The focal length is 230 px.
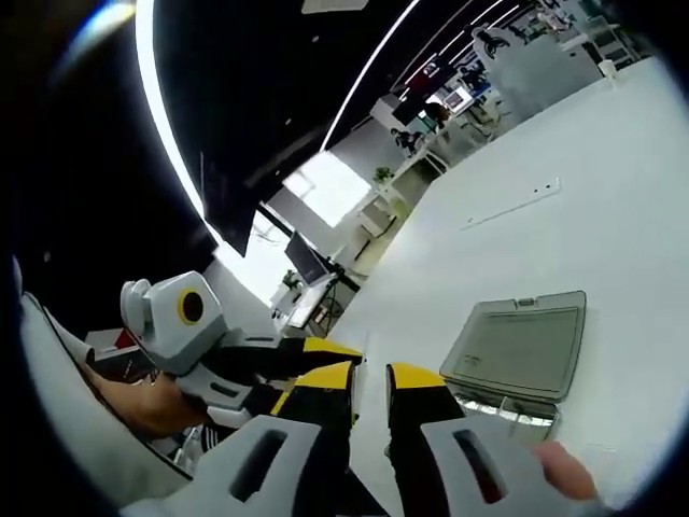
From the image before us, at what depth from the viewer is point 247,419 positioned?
0.102 metres

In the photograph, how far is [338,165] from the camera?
4.872m

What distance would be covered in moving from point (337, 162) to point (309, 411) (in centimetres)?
539.3

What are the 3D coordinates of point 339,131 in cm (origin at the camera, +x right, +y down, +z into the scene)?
(-52.9, -301.4, 461.9)

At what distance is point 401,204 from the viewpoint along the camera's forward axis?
13.000 feet

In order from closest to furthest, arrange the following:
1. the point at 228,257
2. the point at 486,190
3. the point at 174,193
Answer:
1. the point at 486,190
2. the point at 174,193
3. the point at 228,257

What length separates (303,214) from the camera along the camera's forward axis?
14.873ft

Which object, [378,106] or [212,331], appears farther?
[378,106]

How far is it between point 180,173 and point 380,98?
4.698 m

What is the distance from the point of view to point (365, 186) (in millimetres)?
4981

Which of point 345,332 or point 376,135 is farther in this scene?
point 376,135

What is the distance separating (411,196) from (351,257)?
5.766 feet

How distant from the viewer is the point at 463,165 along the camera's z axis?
36.94 inches

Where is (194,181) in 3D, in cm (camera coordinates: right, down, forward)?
(-173.6, -83.5, 175.9)

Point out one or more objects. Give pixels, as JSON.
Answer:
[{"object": "window", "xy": [323, 183]}]

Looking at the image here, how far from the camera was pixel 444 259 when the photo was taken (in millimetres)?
525

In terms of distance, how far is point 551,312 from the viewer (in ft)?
0.608

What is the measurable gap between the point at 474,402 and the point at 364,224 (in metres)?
4.684
